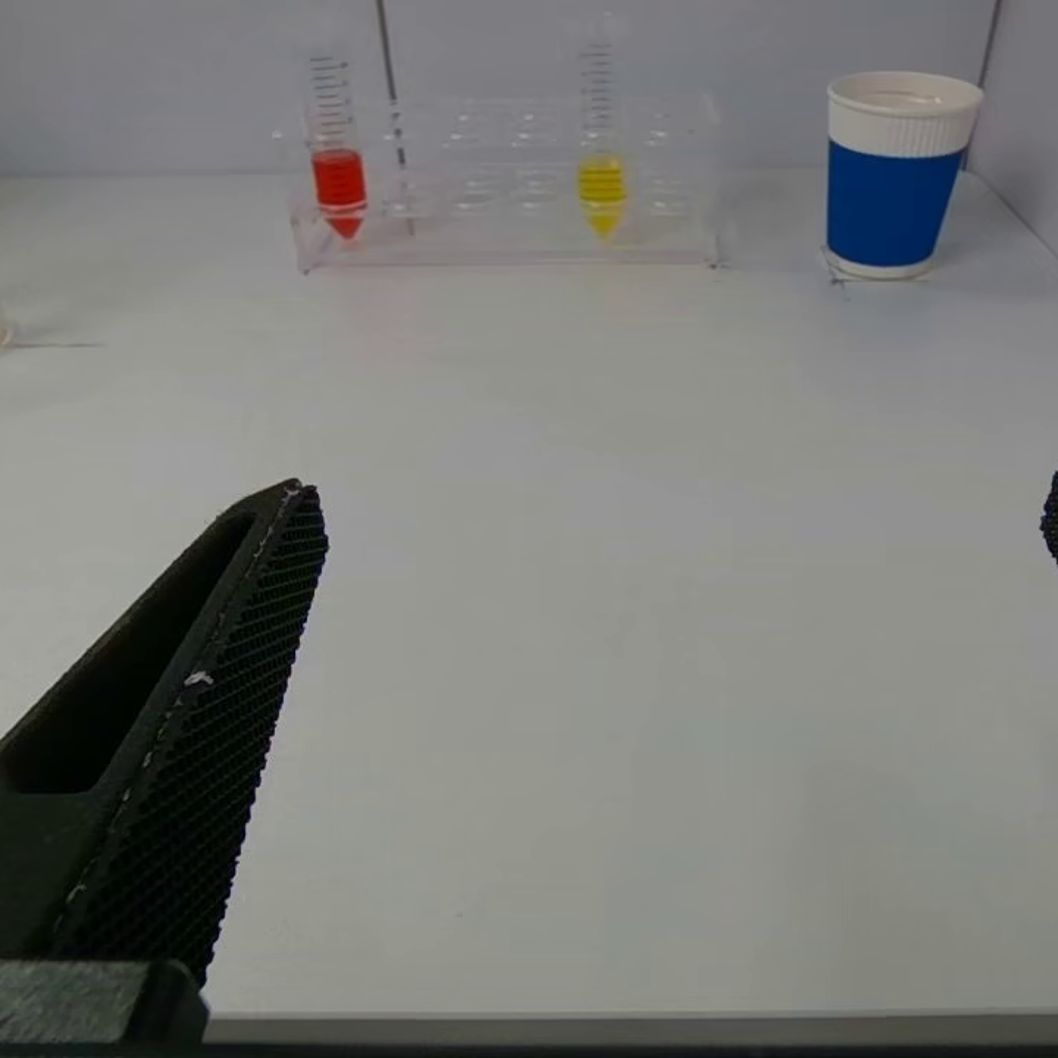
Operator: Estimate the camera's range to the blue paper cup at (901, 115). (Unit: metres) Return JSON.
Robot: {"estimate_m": 0.455}
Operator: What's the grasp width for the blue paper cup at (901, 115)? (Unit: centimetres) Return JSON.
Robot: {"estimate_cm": 6.3}
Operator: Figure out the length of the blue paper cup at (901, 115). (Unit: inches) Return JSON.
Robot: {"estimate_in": 4.4}
